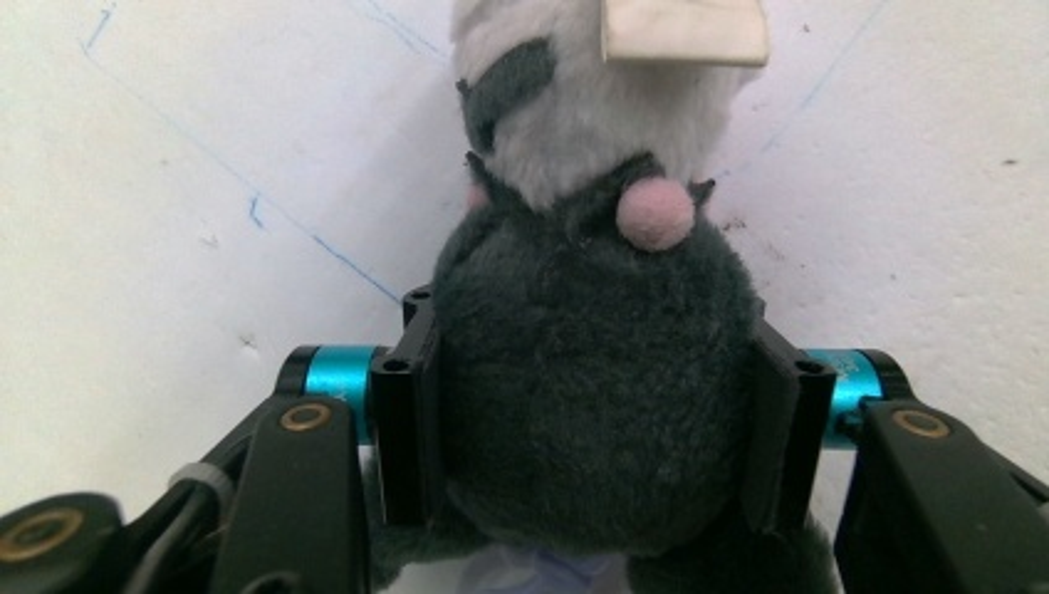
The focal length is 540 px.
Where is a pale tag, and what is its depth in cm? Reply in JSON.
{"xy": [684, 30], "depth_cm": 6.6}
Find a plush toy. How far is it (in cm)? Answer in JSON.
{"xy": [595, 335], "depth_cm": 7.7}
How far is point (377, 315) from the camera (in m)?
0.134
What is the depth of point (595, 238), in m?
0.077
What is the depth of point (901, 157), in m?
0.117
